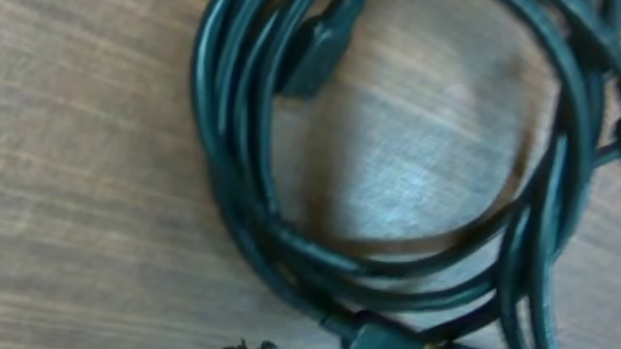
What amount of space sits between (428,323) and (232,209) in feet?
0.302

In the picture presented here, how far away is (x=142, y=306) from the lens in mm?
149

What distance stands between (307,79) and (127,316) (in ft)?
0.256

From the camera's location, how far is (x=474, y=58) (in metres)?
0.185

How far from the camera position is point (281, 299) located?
16.4cm

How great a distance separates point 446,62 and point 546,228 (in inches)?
2.39

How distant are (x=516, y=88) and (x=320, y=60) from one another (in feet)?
0.289

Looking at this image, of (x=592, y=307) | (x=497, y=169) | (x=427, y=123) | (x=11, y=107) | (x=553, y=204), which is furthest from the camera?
(x=592, y=307)

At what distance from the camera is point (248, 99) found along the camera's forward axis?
14.0 centimetres

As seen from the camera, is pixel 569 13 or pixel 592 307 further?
pixel 592 307

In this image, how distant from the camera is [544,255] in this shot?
0.147 m

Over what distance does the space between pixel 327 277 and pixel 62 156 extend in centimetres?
8.1

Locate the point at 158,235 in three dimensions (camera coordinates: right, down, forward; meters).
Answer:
(-0.040, 0.016, 0.147)

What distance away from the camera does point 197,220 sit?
0.151 metres

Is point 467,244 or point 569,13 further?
point 467,244

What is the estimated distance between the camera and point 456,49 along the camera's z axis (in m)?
0.180

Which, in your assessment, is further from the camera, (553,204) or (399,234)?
(399,234)

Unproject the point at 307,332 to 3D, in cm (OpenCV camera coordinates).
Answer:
(-0.1, 4.9, 17.9)

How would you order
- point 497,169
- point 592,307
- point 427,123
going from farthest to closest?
1. point 592,307
2. point 497,169
3. point 427,123

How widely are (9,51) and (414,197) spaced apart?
0.125 m

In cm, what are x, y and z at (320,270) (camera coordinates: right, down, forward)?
(0.2, 2.8, 16.5)

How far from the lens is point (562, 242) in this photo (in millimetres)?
156

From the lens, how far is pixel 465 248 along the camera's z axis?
197 millimetres
